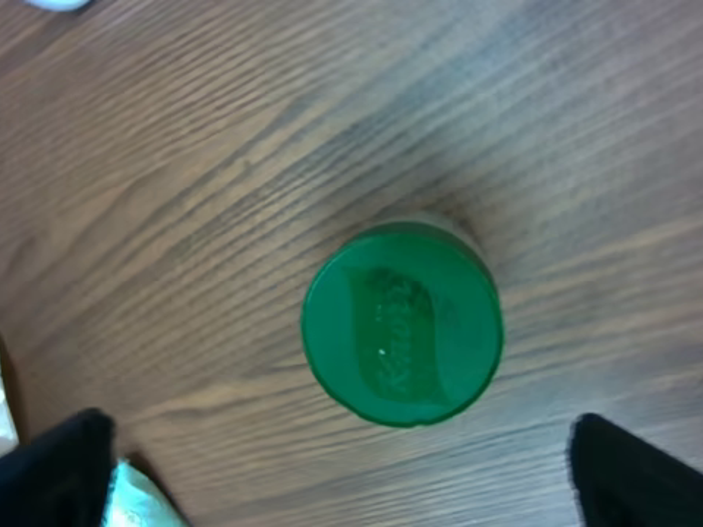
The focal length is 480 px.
The camera is separated from the spot at pixel (x=353, y=38) by 8.5 inches.
A straight line from the spot at pixel (x=511, y=504) to the spot at pixel (x=151, y=305) would be 8.6 inches long.
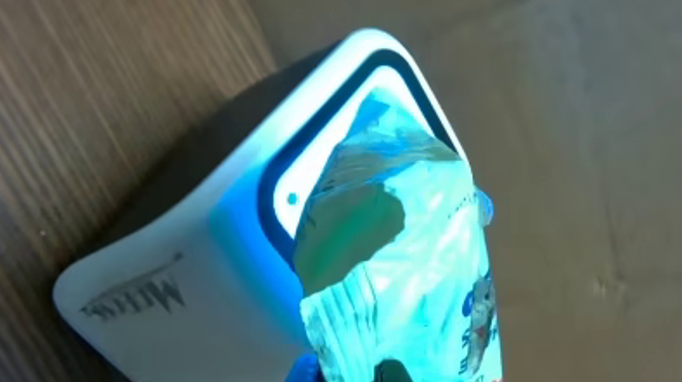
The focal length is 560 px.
The camera is separated from the spot at pixel (x=345, y=324) by 3.2 inches.
A straight line from the spot at pixel (x=329, y=377) to the spot at pixel (x=383, y=332) would be 0.4 inches long.
